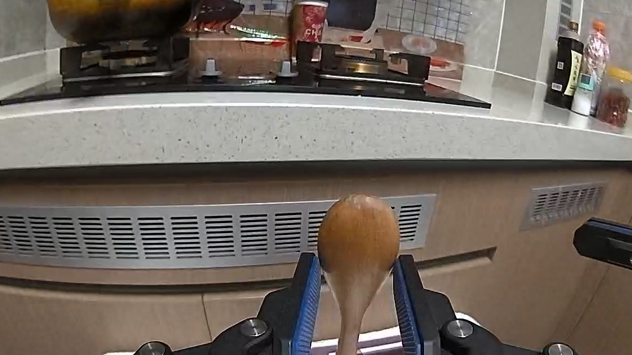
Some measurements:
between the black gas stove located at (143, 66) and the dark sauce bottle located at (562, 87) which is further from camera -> The dark sauce bottle.
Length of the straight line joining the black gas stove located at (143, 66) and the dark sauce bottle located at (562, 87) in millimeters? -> About 1005 millimetres.
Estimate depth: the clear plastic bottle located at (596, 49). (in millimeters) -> About 754 millimetres.
